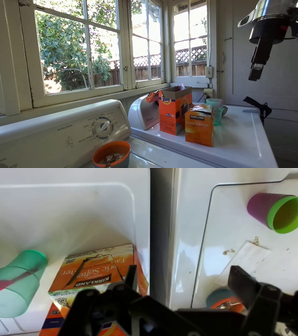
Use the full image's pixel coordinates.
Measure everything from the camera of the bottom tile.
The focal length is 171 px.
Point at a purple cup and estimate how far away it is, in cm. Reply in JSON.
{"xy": [259, 207], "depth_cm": 38.4}
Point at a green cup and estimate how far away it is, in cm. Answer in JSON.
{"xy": [281, 217], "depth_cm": 38.2}
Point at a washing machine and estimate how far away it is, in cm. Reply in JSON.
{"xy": [223, 222], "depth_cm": 45.2}
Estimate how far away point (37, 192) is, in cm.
34.9
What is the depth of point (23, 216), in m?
0.371
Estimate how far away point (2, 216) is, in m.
0.366
